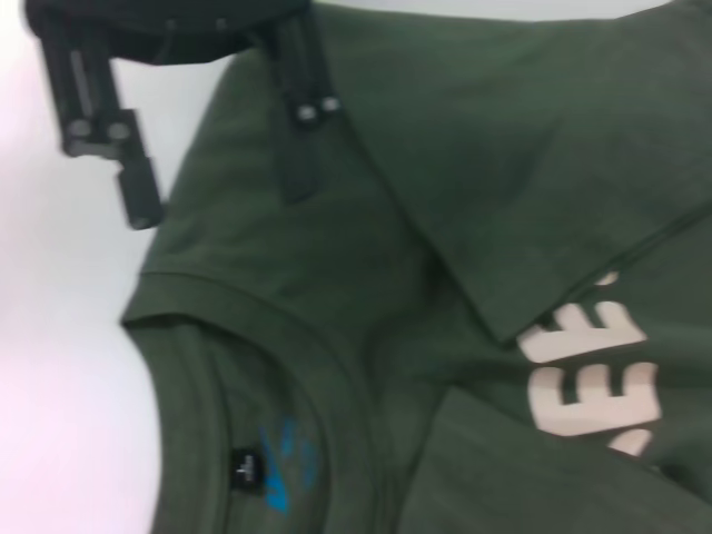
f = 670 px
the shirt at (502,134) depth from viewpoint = 340 millimeters
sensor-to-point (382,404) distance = 294 millimeters
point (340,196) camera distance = 328 millimeters
